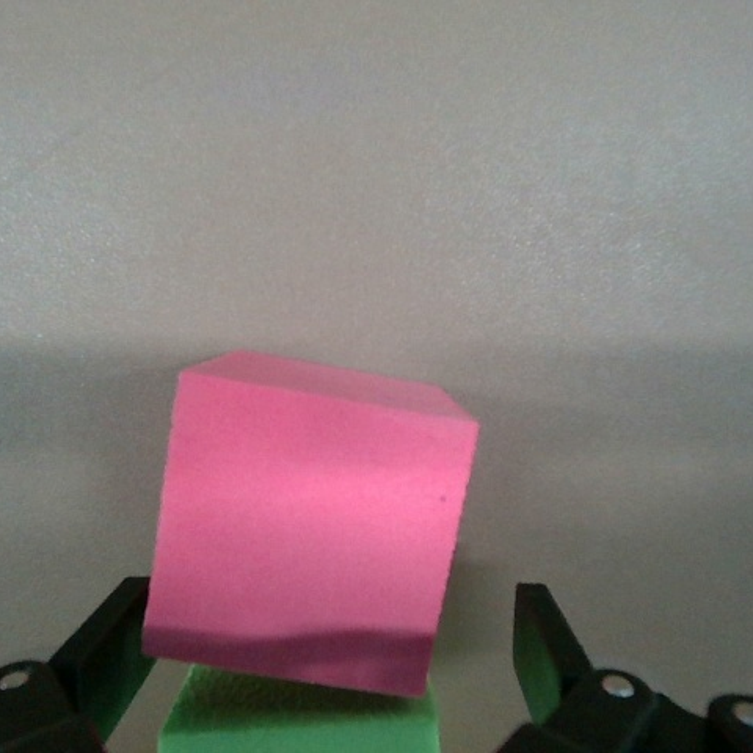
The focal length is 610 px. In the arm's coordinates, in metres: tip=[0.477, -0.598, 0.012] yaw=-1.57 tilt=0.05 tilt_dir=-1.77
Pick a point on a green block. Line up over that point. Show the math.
Green block: at (300, 720)
Where the gripper would land: (336, 613)
Error right in the image: about -0.008 m
Error up in the image: about -0.005 m
Image right, in the arm's axes = (cos(yaw), sin(yaw)) = (cos(-1.57), sin(-1.57)) = (0.001, -1.000)
Image up, in the arm's axes = (-sin(yaw), cos(yaw)) = (1.000, 0.001)
Move = error right * image right + error up * image up = -0.008 * (0.001, -1.000) + (-0.005) * (1.000, 0.001) = (-0.005, 0.008) m
Target = tip + move = (0.477, -0.598) + (-0.005, 0.008) = (0.472, -0.590) m
Distance to move = sqrt((-0.005)^2 + 0.008^2) = 0.009 m
Lined up before the move (within 0.02 m)? 0.009 < 0.02, so yes
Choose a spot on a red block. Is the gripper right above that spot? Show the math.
Red block: at (309, 532)
Where the gripper would land: (336, 613)
Error right in the image: about -0.004 m
Error up in the image: about 0.038 m
Image right, in the arm's axes = (cos(yaw), sin(yaw)) = (cos(-1.57), sin(-1.57)) = (0.001, -1.000)
Image up, in the arm's axes = (-sin(yaw), cos(yaw)) = (1.000, 0.001)
Move = error right * image right + error up * image up = -0.004 * (0.001, -1.000) + 0.038 * (1.000, 0.001) = (0.038, 0.004) m
Target = tip + move = (0.477, -0.598) + (0.038, 0.004) = (0.515, -0.594) m
Distance to move = sqrt(0.038^2 + 0.004^2) = 0.038 m
Lined up (within 0.02 m)? 0.038 >= 0.02, so no
